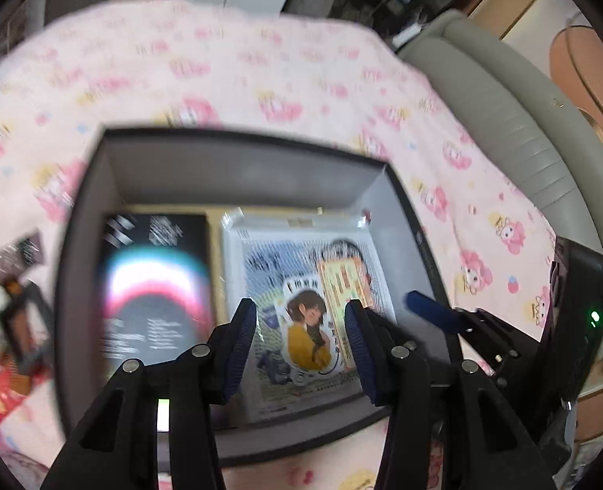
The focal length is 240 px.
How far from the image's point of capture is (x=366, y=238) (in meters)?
0.29

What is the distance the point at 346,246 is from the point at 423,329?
12.8cm

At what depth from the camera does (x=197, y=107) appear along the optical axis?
0.31m

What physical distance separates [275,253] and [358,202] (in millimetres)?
151

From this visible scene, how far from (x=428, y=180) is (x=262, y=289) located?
431 millimetres

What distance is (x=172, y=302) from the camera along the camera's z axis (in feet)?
0.56

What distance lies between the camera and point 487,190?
43.1 centimetres

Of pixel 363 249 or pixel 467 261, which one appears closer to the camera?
pixel 363 249

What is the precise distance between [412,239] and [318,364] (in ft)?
0.57

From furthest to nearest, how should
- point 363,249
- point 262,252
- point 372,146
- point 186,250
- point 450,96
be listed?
point 450,96, point 372,146, point 363,249, point 262,252, point 186,250

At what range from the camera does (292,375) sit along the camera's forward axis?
18.7 cm

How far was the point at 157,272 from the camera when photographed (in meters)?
0.18

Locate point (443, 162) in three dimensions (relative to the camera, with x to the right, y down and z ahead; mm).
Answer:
(331, -192, 472)

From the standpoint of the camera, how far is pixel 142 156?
179 millimetres

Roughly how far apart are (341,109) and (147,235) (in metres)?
0.46

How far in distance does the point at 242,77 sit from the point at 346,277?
0.43 metres

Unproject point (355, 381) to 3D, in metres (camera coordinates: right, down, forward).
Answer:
(0.052, 0.131, 0.203)

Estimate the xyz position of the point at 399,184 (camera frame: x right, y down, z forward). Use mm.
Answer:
(124, -76, 281)

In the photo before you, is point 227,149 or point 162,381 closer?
point 162,381

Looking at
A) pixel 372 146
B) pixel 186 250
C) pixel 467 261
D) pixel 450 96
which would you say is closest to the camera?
pixel 186 250

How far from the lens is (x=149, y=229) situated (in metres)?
0.19

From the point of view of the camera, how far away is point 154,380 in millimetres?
63

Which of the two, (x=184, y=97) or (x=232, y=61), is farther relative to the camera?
(x=232, y=61)
